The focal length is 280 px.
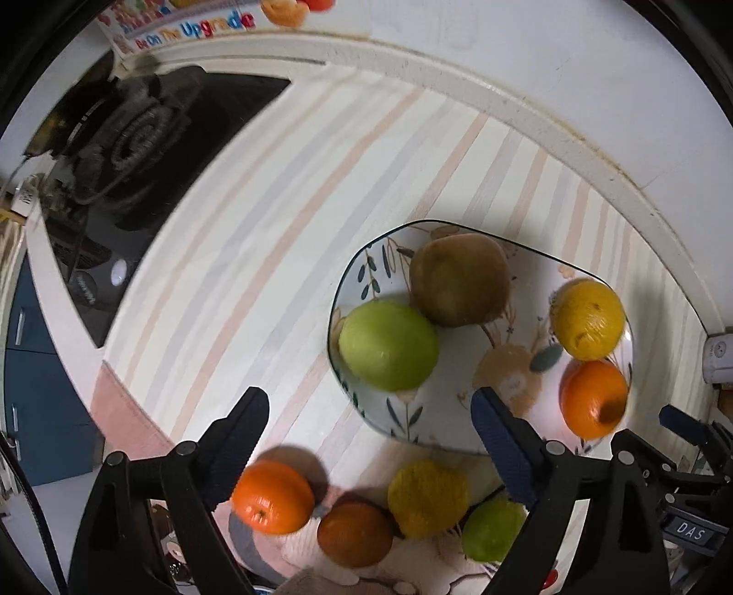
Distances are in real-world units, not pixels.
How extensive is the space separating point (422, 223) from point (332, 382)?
0.137 meters

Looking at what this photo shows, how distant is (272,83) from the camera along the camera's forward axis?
261 millimetres

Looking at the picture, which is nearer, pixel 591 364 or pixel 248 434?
pixel 248 434

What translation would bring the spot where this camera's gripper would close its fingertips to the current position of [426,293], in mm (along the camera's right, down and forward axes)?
(34, -45, 32)

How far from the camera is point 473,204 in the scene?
22.9 centimetres

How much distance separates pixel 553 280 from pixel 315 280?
199mm

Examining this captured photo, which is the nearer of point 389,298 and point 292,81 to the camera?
point 389,298

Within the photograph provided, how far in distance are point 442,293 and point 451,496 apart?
0.420 feet

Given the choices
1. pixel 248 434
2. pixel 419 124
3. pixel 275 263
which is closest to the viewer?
pixel 248 434

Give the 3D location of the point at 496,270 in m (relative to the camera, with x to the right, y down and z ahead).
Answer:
(0.074, -0.023, 0.150)

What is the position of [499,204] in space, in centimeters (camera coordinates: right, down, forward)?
(12.2, -9.9, 22.9)

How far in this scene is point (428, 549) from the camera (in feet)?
0.590

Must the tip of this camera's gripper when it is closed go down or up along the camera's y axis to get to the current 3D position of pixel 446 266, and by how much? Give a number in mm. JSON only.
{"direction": "up", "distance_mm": 60}

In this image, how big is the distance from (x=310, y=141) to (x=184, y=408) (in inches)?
11.16

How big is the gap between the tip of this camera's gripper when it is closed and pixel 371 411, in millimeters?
58

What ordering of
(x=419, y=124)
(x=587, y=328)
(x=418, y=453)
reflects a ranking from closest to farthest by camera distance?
(x=587, y=328), (x=418, y=453), (x=419, y=124)

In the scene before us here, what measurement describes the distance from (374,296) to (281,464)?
0.145m

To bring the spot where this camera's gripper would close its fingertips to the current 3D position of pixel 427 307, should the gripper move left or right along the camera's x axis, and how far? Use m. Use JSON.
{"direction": "right", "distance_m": 0.035}

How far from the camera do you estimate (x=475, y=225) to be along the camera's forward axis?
0.226 m

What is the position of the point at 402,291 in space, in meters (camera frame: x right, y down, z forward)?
(0.025, -0.014, 0.209)

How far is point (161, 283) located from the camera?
22.3 centimetres

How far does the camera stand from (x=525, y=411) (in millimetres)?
192

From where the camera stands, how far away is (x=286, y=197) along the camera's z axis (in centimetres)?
23.3

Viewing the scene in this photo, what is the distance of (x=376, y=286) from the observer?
0.667 ft

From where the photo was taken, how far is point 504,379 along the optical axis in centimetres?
19.7

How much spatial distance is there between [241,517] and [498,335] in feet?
0.792

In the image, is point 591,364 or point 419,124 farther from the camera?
point 419,124
